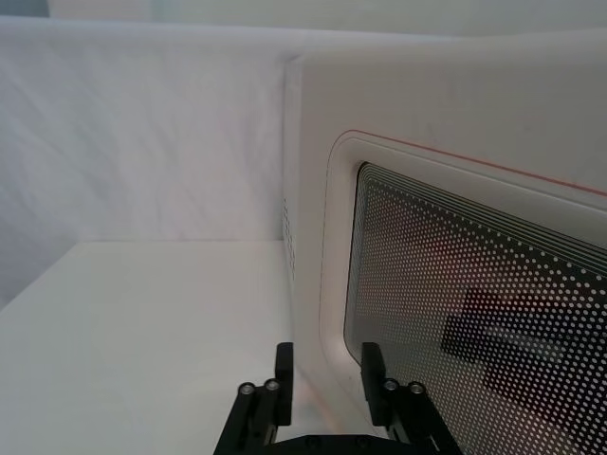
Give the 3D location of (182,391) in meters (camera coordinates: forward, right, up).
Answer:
(0.313, -0.104, -0.137)

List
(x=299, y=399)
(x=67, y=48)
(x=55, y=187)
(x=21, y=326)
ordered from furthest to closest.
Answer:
(x=55, y=187)
(x=67, y=48)
(x=21, y=326)
(x=299, y=399)

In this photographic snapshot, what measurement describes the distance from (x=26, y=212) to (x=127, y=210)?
0.142 meters

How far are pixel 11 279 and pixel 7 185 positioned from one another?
0.157m

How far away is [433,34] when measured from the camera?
603 mm

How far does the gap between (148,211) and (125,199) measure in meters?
0.036

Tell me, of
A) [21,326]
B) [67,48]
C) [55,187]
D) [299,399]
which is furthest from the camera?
[55,187]

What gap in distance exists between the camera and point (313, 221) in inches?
10.22

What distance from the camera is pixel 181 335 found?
0.377 m

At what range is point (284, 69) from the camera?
49.4cm

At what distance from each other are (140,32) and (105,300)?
325 millimetres

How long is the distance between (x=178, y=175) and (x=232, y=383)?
325 millimetres

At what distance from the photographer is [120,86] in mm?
483

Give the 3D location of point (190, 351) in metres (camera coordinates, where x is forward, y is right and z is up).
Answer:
(0.356, -0.111, -0.117)

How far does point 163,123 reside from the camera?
50.9cm

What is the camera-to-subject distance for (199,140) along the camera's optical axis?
0.524 metres

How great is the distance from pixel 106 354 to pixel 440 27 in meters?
0.648

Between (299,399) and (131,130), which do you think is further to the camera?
(131,130)

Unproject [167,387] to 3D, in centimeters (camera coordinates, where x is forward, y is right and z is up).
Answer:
(31.5, -11.7, -13.5)

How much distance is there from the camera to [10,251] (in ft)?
1.839

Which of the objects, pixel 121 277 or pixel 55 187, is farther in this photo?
pixel 55 187

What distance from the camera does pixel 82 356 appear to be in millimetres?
340

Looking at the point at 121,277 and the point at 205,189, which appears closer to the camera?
the point at 121,277
